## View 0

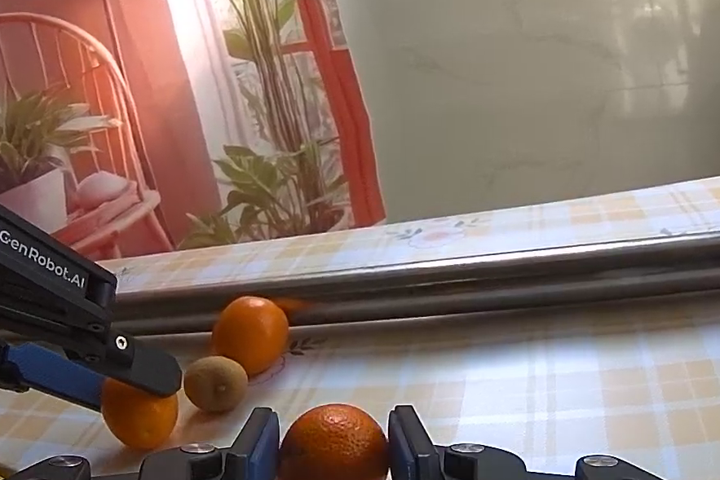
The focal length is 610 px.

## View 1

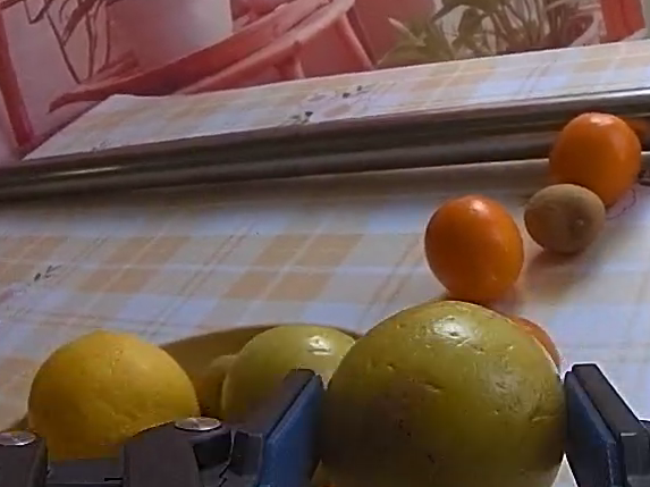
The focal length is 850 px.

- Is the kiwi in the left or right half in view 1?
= right
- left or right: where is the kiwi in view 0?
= left
